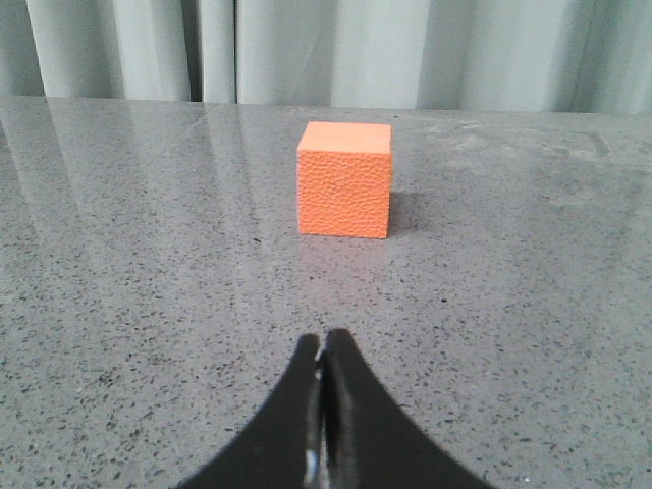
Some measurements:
Q1. After a 30 centimetres push forward along its pointing axis, is the end effector still shy of the orange cube at (344, 158)? True or false?
A1. false

Q2. Sighting down the gripper, is the orange cube at (344, 158) within 3 centimetres of that line? True or false?
A2. true

